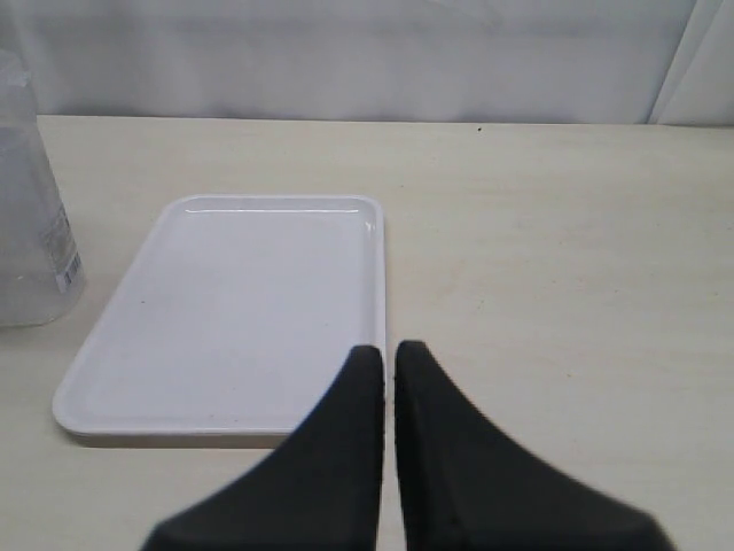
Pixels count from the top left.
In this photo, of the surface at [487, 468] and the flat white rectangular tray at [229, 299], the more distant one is the flat white rectangular tray at [229, 299].
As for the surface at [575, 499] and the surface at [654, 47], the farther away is the surface at [654, 47].
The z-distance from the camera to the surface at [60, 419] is 12.1in.
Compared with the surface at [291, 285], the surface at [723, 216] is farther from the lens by 3.6in.
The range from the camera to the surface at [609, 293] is 16.3in.
